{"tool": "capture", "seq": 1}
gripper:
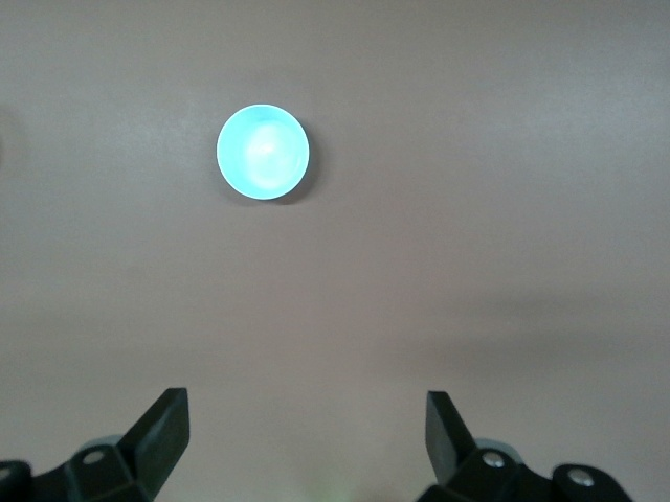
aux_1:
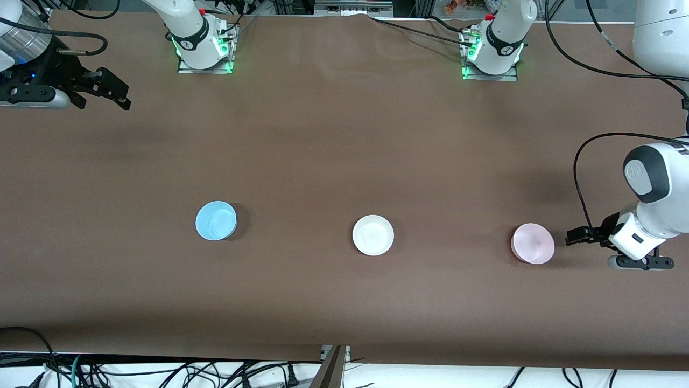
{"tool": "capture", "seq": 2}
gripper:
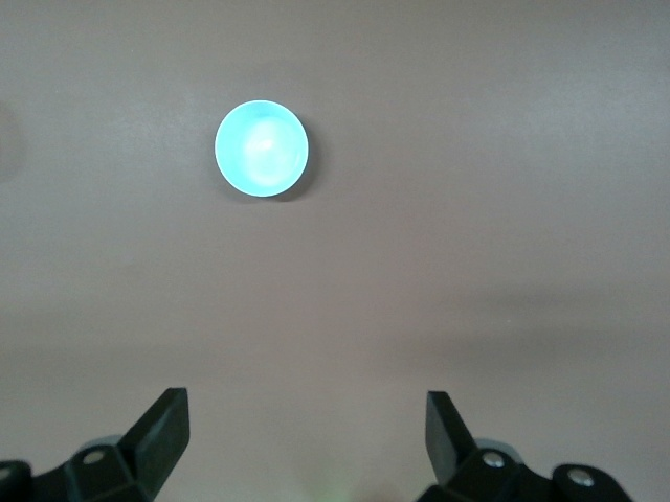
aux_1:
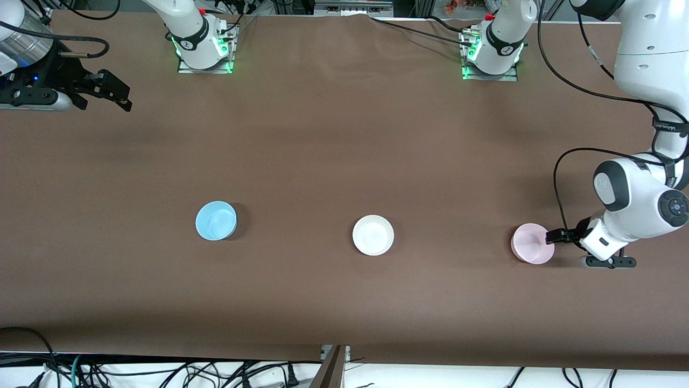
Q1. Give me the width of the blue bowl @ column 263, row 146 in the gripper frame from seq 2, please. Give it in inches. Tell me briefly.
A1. That'd be about 4.8 inches.

